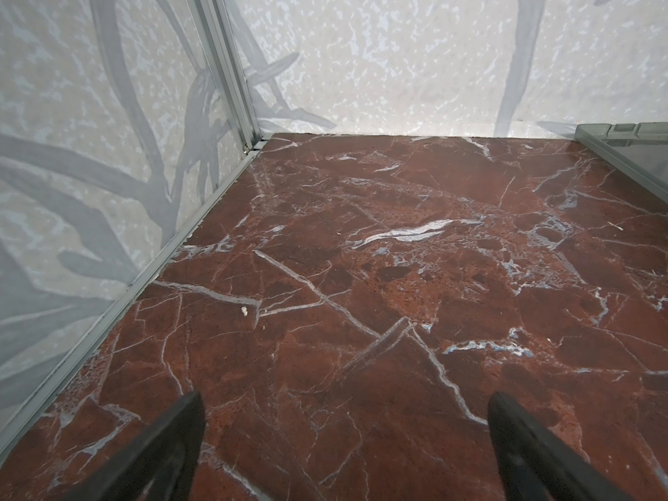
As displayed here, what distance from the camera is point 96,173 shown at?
290mm

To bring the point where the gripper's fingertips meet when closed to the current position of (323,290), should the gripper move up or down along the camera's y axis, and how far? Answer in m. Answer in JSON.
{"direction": "up", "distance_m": 0.020}

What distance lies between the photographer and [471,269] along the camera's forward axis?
0.22 meters

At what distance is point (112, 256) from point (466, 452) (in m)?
0.36

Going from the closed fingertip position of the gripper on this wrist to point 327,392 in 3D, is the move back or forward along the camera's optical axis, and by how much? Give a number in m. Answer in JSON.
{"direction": "forward", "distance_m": 0.082}

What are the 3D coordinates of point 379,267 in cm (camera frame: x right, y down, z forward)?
(3.9, 1.3, 23.8)

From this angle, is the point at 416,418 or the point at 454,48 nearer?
the point at 416,418

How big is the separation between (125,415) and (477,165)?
1.252 ft

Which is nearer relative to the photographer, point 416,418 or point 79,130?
point 416,418

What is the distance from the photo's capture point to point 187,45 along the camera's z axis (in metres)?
0.37

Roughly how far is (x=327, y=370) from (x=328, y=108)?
37.3 cm

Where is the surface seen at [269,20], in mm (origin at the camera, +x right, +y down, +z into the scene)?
(-85, -288, 380)

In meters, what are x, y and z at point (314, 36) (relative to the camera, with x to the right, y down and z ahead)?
(-0.025, -0.268, 0.377)

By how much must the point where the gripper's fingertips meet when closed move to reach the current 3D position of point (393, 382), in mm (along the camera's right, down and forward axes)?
(33, 27, 80)

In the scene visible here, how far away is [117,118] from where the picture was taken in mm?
302

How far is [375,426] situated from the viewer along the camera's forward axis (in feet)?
0.52

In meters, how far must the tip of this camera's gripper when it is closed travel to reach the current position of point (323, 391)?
0.09

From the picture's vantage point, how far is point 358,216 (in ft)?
0.94

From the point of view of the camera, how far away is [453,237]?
0.25 m

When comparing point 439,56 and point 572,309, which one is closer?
point 572,309

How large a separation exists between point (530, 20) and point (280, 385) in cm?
43.4

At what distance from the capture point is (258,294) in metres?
0.23

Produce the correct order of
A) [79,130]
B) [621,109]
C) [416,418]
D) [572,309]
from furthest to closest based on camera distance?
[621,109]
[79,130]
[572,309]
[416,418]

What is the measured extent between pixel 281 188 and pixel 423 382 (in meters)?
0.25

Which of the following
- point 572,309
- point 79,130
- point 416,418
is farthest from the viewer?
point 79,130

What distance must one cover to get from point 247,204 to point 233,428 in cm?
21.5

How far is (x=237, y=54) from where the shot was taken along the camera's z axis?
0.41 metres
